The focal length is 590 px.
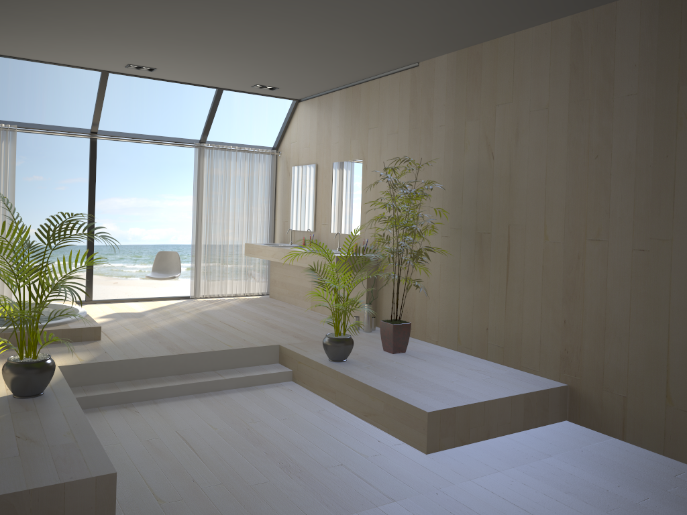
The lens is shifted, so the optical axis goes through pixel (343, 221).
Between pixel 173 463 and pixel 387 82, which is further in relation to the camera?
pixel 387 82

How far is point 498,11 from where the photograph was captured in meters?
4.43

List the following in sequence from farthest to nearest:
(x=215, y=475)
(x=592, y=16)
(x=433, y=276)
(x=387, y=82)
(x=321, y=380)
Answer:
(x=387, y=82) > (x=433, y=276) > (x=321, y=380) > (x=592, y=16) > (x=215, y=475)

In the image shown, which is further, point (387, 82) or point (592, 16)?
point (387, 82)

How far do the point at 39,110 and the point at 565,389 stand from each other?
629 inches

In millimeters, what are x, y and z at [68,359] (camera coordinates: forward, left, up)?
(4636, 2150, -1077)

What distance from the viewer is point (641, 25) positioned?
13.1 feet

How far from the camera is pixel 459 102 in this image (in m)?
5.44

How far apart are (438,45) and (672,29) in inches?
79.1

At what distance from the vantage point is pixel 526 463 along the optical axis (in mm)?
3587

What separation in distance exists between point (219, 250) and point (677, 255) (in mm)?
5769

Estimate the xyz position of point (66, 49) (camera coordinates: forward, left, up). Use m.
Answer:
(5.91, 2.76, 1.71)

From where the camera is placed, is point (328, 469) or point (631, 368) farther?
point (631, 368)

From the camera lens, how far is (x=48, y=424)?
3255 millimetres

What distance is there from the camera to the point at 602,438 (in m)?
4.06

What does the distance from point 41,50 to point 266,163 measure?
3.25 meters

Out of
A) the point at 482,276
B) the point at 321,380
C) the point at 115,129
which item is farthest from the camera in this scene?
the point at 115,129

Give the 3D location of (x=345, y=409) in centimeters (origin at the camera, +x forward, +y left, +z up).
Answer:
(446, -1, -141)

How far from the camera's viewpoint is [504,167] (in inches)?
195

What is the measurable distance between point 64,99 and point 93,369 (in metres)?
14.0

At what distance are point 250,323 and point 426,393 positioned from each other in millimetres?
2820

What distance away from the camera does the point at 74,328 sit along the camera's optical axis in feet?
17.2

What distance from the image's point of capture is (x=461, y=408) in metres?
3.82
